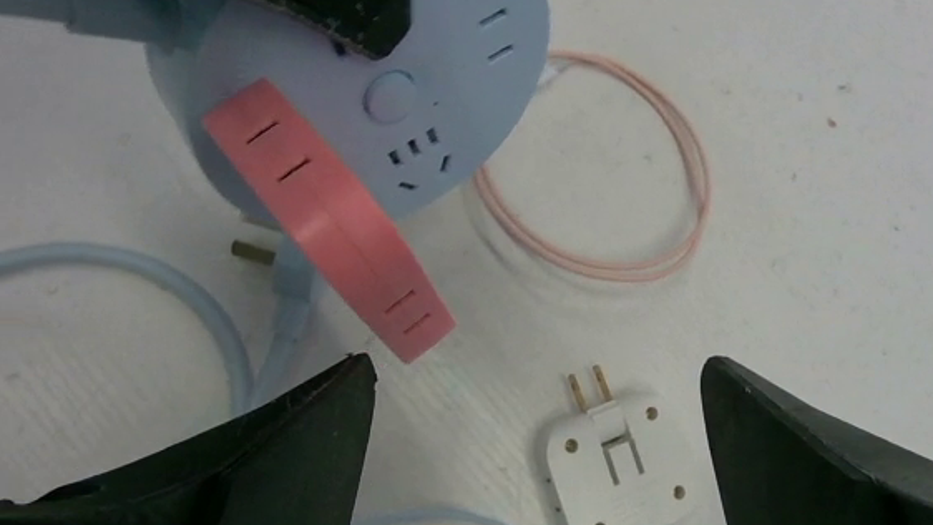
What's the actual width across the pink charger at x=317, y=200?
17 mm

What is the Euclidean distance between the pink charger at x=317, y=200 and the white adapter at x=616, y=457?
Just about 188 mm.

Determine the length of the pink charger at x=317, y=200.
About 68 mm.

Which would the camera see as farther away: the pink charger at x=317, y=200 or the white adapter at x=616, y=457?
It would be the white adapter.

